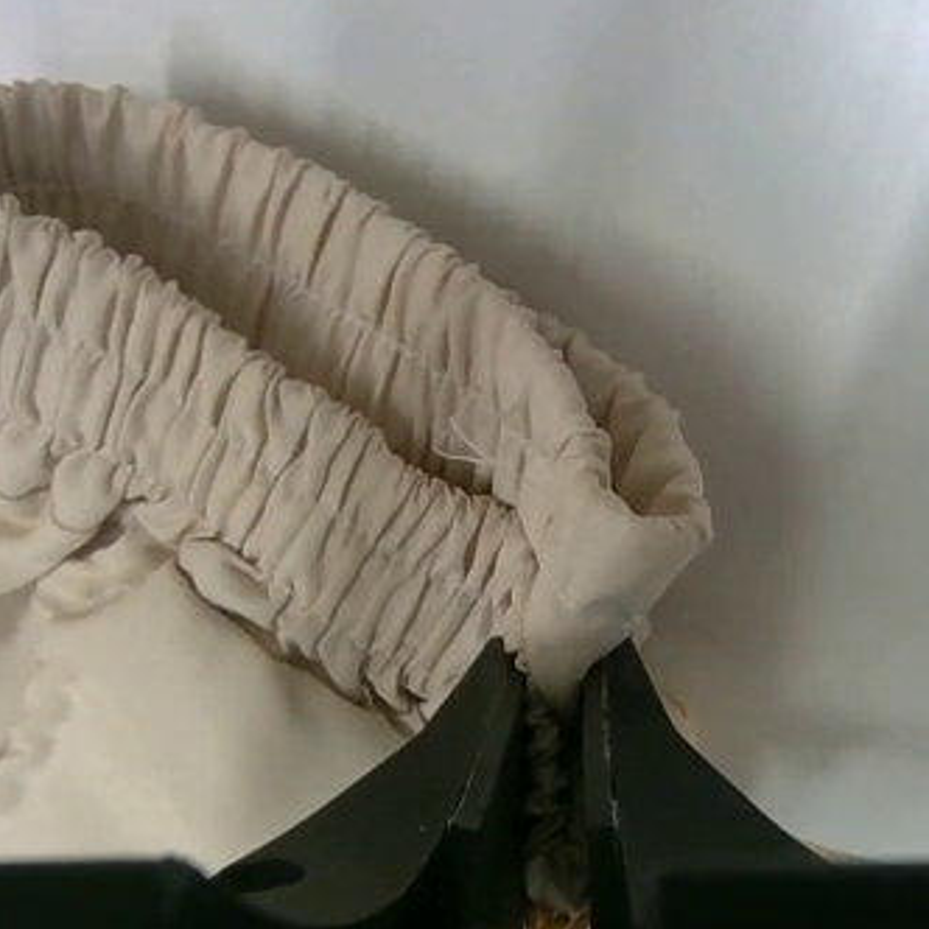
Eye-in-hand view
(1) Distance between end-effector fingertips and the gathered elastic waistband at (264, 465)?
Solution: The fingertips are 0.049 m from the gathered elastic waistband at (264, 465).
